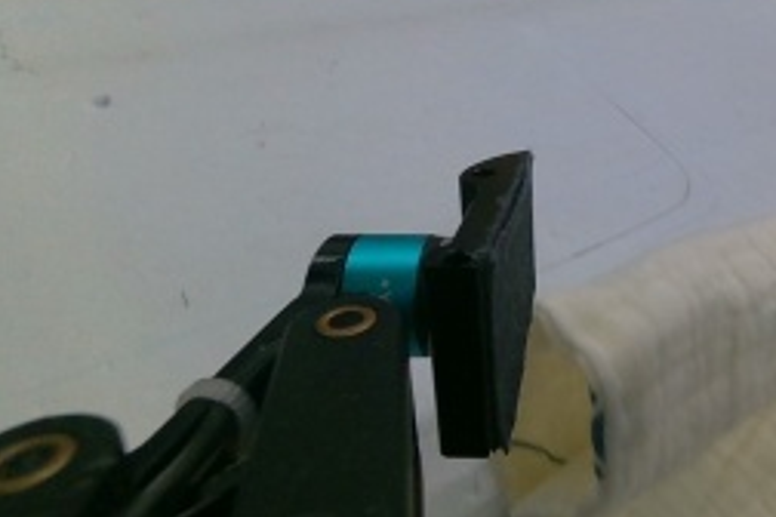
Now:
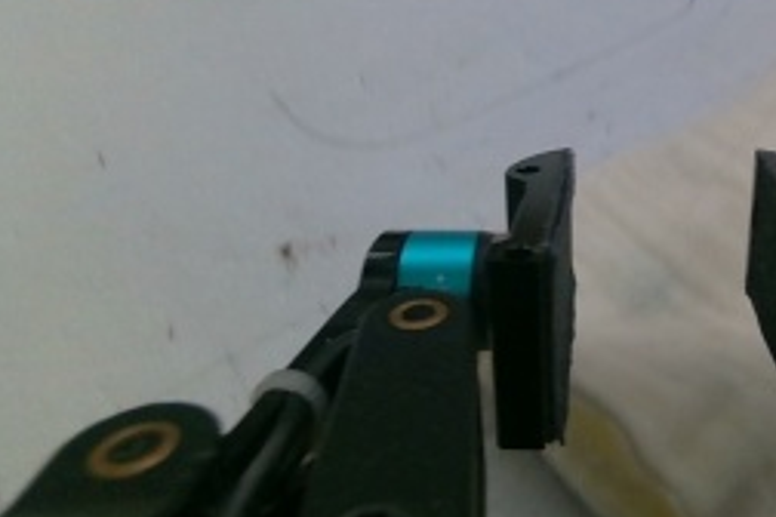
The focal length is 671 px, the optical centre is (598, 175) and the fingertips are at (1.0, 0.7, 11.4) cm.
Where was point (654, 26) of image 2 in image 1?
[655, 214]
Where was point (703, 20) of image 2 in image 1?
[696, 212]
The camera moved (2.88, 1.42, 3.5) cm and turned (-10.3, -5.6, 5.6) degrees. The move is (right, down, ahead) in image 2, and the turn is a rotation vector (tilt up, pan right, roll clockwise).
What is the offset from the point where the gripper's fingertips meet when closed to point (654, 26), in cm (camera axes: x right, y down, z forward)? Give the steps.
Same point in image 1: (655, 214)
Lens distortion: small
With the camera's turn undone = (655, 214) rotated by (10.3, 5.6, -5.6) degrees = (720, 84)
Disparity in x = 720 - 654 = 66 px
Pixels from centre = 720 - 598 = 122 px
Depth = (focal length * move right - pixels from centre * move ahead) / disparity = (671 * 2.88 - 122 * 3.5) / 66 = (1932.48 - 427) / 66 = 1505.48 / 66 = 22.8 cm
Right of the camera = (x - centre x) * depth / focal length = (654 - 598) * 22.8 / 671 = 1.9 cm
Down from the camera = (y - centre y) * depth / focal length = (26 - 175) * 22.8 / 671 = -5.1 cm
Offset = (right, down, depth) - fingertips = (1.9, -5.1, 22.8) - (1.0, 0.7, 11.4) = (0.9, -5.8, 11.4) cm
Between the fingers? no
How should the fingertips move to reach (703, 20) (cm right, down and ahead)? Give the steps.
Same point in image 1: (696, 212)
Lens distortion: small
With the camera's turn undone = (696, 212) rotated by (10.3, 5.6, -5.6) degrees = (763, 77)
Disparity in x = 763 - 703 = 60 px
Pixels from centre = 763 - 598 = 165 px
Depth = (focal length * move right - pixels from centre * move ahead) / disparity = (671 * 2.88 - 165 * 3.5) / 60 = (1932.48 - 577.5) / 60 = 1354.98 / 60 = 22.6 cm
Right of the camera = (x - centre x) * depth / focal length = (703 - 598) * 22.6 / 671 = 3.5 cm
Down from the camera = (y - centre y) * depth / focal length = (20 - 175) * 22.6 / 671 = -5.2 cm
Offset = (right, down, depth) - fingertips = (3.5, -5.2, 22.6) - (1.0, 0.7, 11.4) = (2.5, -5.9, 11.2) cm
Between the fingers? no
